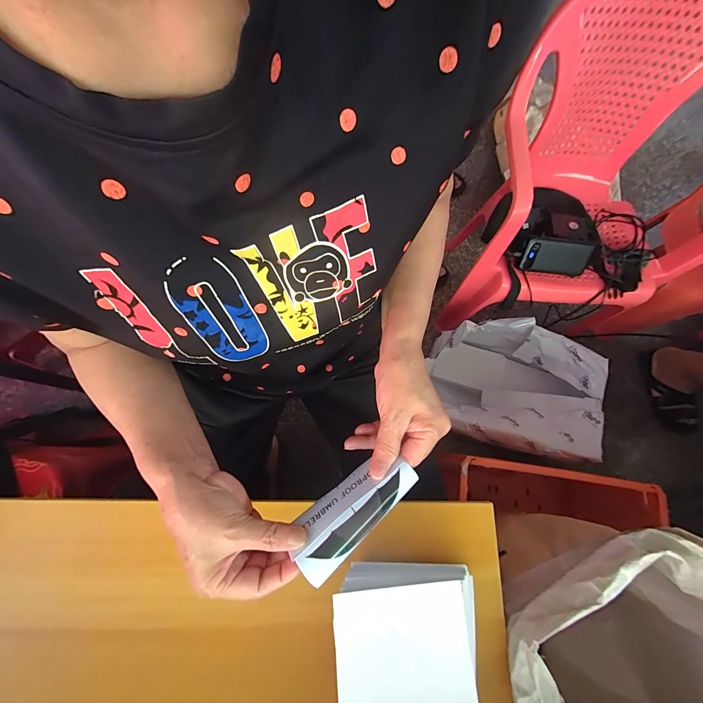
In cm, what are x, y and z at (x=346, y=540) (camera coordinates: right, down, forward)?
(-0.4, 15.2, 24.9)

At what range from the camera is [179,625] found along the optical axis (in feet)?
1.08

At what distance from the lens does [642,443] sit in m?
0.98

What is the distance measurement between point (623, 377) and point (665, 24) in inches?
36.14

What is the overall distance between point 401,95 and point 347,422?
0.40 m

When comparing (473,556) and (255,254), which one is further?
(473,556)

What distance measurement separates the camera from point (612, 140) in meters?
0.69

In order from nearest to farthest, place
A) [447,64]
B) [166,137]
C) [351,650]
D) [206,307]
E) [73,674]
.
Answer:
[166,137] → [447,64] → [206,307] → [351,650] → [73,674]

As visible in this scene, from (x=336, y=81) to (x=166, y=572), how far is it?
468mm

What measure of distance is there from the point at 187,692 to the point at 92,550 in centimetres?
17.7

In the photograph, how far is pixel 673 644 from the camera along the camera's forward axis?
0.48 metres

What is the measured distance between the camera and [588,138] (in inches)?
27.95

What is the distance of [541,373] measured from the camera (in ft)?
2.84

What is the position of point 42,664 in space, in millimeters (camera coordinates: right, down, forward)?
(-317, 321, 318)

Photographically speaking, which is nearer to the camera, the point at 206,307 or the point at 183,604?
the point at 206,307

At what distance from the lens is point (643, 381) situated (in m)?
1.02

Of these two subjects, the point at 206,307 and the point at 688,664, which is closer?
the point at 206,307

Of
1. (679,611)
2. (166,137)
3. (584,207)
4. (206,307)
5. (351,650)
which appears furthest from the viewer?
(584,207)

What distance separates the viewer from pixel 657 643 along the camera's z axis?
0.49m

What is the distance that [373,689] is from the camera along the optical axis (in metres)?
0.28

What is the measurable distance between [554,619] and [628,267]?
0.73m

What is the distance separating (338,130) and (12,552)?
525 mm

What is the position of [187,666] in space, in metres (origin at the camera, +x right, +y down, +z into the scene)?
(-0.169, 0.324, 0.319)
